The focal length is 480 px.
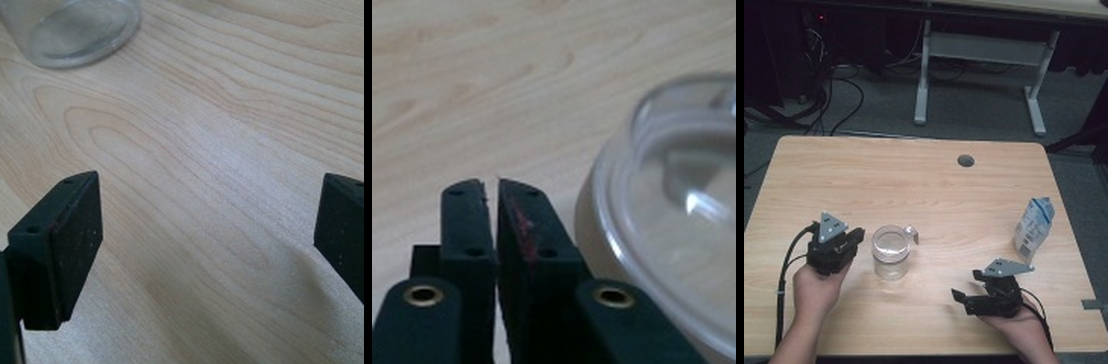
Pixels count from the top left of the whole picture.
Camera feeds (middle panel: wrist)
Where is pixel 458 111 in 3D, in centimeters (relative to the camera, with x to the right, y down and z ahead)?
(-5.4, -4.0, 26.9)

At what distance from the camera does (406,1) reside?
33.5 cm

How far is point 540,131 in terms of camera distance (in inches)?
10.72

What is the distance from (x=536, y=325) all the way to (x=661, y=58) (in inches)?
11.71

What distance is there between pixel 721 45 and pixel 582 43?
10.2 cm

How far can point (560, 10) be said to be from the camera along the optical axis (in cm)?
36.6

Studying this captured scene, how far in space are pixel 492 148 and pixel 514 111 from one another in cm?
3.4

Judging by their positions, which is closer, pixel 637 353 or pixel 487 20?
pixel 637 353

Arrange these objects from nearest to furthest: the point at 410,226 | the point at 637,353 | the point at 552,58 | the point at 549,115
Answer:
the point at 637,353 < the point at 410,226 < the point at 549,115 < the point at 552,58

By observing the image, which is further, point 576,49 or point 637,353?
point 576,49

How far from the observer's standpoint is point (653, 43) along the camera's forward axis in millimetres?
358

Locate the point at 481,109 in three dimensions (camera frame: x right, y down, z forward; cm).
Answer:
(-4.2, -4.2, 27.4)

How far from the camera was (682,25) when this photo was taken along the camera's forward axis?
1.258 feet

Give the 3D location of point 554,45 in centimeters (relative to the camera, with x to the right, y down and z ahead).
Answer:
(-0.2, -9.2, 33.3)

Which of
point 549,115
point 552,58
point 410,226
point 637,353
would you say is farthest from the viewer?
point 552,58

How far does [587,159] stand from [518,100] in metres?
0.057

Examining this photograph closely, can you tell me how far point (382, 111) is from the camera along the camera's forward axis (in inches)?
10.04

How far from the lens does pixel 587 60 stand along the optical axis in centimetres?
32.9

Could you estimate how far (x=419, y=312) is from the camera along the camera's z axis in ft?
0.211

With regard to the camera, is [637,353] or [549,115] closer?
[637,353]

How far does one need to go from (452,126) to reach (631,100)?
11.4 cm

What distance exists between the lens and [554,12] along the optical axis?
14.29 inches

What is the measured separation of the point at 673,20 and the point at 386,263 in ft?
0.953
